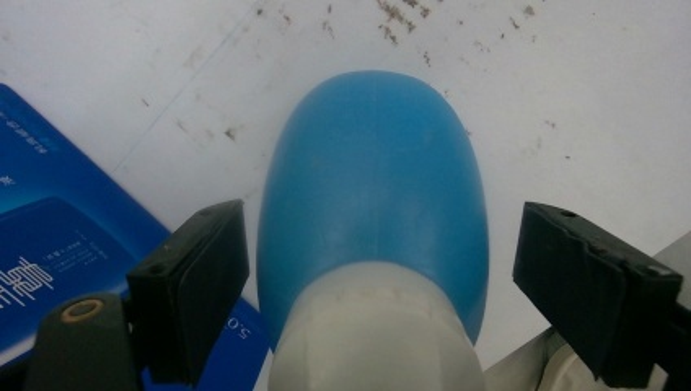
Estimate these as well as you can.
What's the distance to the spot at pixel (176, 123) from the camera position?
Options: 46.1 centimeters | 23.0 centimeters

23.0 centimeters

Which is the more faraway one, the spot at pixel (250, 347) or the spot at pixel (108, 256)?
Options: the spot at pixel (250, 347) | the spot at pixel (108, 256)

the spot at pixel (250, 347)

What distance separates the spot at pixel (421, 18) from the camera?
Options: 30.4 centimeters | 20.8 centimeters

20.8 centimeters

